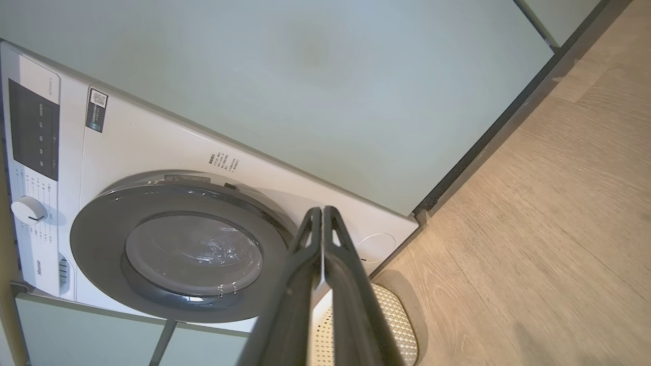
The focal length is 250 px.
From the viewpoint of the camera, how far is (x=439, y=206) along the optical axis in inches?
23.91

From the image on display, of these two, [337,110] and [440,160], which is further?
[440,160]

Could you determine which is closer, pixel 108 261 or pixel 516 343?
pixel 516 343

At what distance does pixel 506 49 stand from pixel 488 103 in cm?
9.3

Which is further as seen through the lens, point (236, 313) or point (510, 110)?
point (236, 313)

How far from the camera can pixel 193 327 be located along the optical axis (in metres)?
0.721

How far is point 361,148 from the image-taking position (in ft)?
1.502

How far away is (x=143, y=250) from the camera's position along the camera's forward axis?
552 millimetres

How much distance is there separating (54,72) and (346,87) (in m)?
0.413

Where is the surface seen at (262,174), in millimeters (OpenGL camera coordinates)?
(-110, 13, -456)

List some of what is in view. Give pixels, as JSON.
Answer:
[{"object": "brand word", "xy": [38, 265]}, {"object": "dial", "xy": [28, 209]}]

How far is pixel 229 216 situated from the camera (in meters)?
0.462

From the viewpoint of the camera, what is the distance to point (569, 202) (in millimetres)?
387

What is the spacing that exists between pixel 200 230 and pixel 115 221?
0.488 feet

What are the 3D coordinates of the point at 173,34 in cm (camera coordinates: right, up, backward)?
(-19.6, 19.4, -32.2)

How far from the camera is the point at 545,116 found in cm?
47.5

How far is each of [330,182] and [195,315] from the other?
0.502 meters

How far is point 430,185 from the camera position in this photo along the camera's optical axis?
0.536 meters
